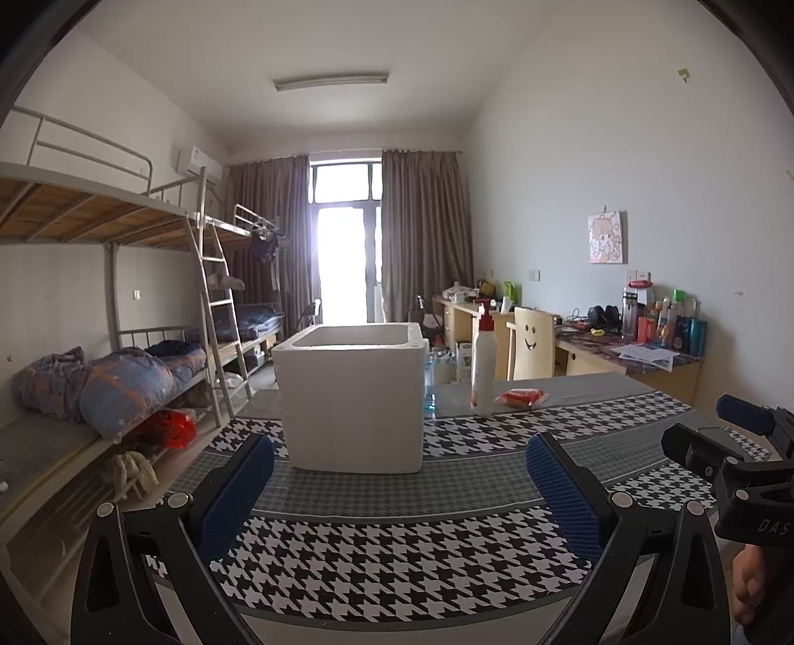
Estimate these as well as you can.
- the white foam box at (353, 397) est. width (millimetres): 166
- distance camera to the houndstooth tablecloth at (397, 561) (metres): 0.218
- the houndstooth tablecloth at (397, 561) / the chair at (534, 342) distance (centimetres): 125.3
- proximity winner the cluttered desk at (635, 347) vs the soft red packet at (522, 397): soft red packet
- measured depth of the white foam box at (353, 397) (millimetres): 328
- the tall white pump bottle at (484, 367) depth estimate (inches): 19.2
